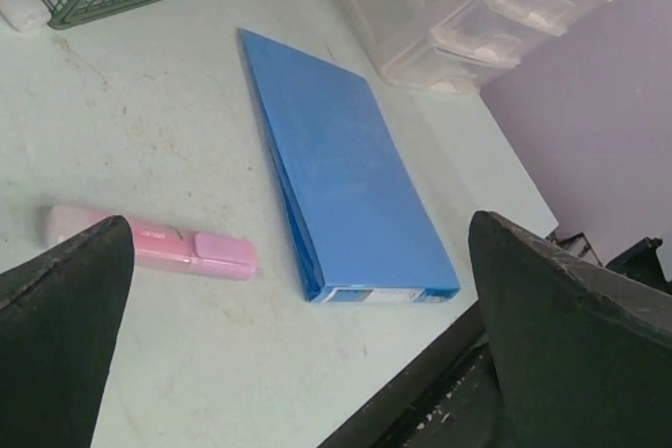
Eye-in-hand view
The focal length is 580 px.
If the picture were mirrored horizontally, on which side of the blue folder at [372, 257] would the pink highlighter at [200, 253] show up, left or right?
right
For the pink highlighter at [200, 253] to come early in a sideways sweep across the picture, which side should the sweep start on, right or left?
left
